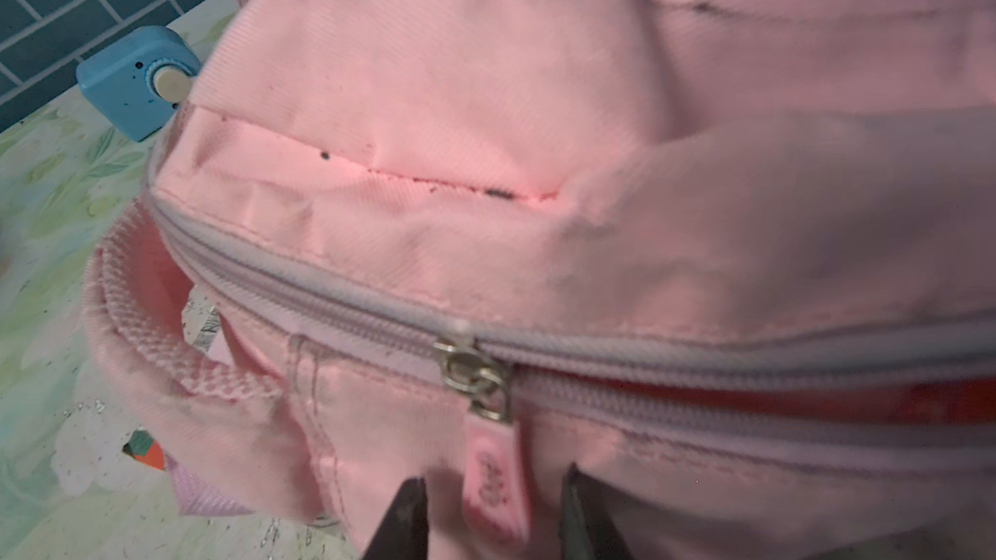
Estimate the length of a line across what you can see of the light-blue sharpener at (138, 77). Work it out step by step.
True size ≈ 8.8 cm
Edges: (102, 114), (180, 36)
Size in the image = √((180 - 102)² + (114 - 36)²) = 110 px
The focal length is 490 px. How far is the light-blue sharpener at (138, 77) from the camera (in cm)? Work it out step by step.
Depth = focal length × true size / size in the image = 490 × 8.8 / 110 = 39.2 cm
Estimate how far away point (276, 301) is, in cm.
10.4
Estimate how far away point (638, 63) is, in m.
0.07
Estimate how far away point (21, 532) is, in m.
0.23
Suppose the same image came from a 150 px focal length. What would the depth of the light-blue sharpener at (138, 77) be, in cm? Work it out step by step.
Depth = focal length × true size / size in the image = 150 × 8.8 / 110 = 12.0 cm
